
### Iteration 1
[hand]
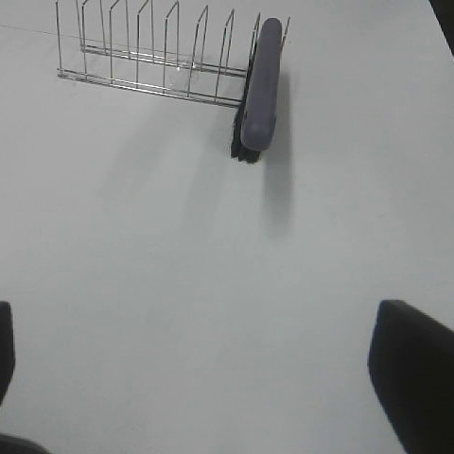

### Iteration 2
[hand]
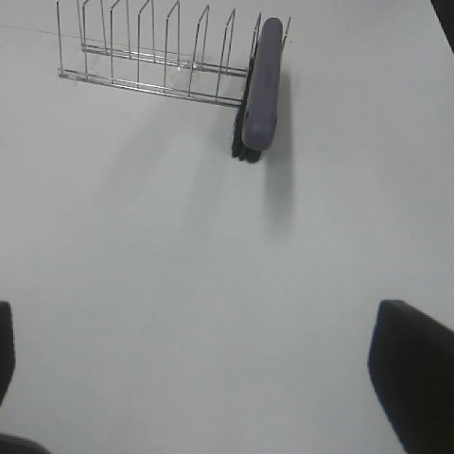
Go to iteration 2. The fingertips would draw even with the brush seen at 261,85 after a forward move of 35.0 cm.
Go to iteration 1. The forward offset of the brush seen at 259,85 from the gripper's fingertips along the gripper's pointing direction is 35.1 cm.
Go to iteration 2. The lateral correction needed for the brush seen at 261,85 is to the right.
